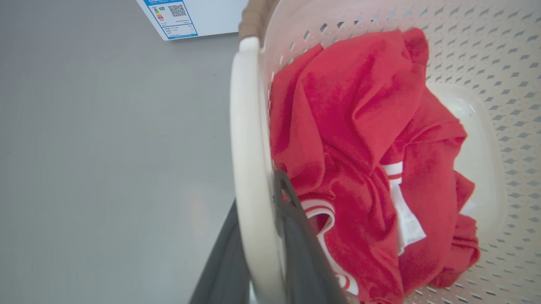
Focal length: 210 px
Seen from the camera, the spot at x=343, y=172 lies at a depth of 13.5cm.
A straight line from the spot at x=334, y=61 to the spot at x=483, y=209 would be 22.2cm long.
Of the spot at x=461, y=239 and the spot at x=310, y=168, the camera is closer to the spot at x=310, y=168.
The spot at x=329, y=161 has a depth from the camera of 13.8cm.
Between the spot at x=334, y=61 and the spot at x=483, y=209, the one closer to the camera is the spot at x=334, y=61.
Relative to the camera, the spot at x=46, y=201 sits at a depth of 21.9cm.
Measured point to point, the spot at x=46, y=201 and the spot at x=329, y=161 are 30.3cm apart.
